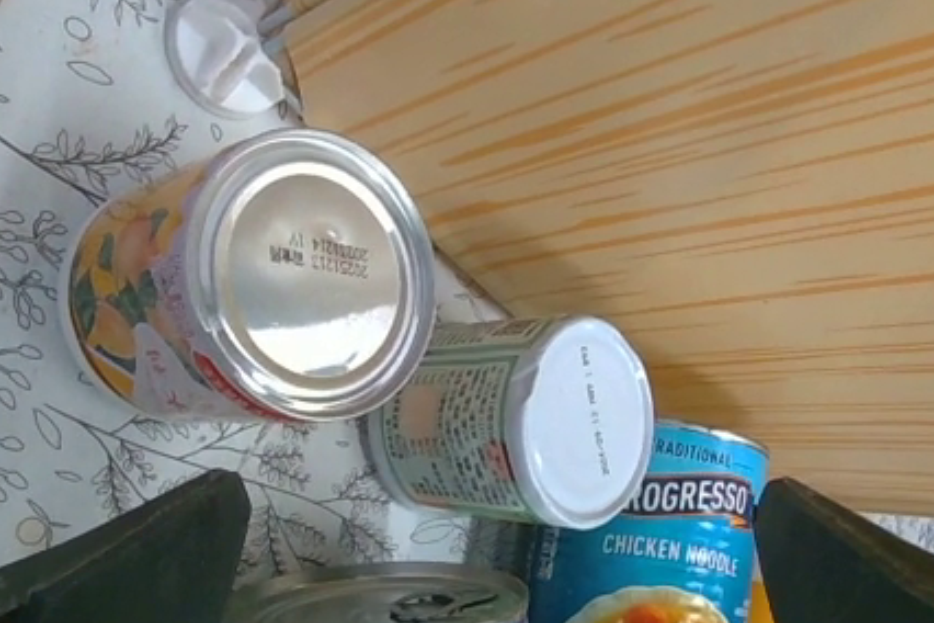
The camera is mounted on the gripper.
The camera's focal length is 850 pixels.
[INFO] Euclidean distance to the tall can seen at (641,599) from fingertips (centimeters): 14.9
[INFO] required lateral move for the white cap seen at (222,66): left
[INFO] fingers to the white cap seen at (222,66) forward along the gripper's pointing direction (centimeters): 13.9
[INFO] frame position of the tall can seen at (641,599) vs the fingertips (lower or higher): lower
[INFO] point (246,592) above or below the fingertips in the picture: below
